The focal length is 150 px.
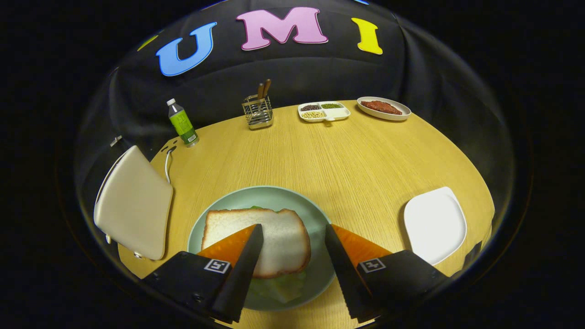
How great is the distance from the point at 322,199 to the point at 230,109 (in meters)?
0.59

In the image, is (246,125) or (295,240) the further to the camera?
(246,125)

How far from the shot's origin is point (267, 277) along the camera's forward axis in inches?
4.43

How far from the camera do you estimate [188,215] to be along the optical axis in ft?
0.74

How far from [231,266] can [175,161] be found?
1.661ft

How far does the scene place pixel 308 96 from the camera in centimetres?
56.8

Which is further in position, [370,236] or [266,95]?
[266,95]

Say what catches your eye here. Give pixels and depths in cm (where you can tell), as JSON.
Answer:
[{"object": "empty square white tray", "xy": [434, 224]}, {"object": "round pale green plate", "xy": [274, 194], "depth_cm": 21.2}, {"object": "pale green leafy greens", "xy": [279, 287]}, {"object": "cream-coloured toaster", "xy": [132, 203]}, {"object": "brown crust", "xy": [308, 246]}]

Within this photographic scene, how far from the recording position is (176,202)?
0.829 feet

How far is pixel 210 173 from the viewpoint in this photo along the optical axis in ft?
1.02

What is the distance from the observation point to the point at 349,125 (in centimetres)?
38.0

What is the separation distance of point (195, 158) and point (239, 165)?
186 mm

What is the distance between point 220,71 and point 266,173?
1.762ft

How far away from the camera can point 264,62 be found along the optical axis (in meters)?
0.42

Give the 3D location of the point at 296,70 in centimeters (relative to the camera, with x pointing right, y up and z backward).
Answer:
(0.1, 45.8, -46.9)

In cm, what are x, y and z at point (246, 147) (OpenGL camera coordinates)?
(-12.9, 6.8, -36.6)

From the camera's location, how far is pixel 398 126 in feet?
1.15

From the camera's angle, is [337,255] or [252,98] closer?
[337,255]
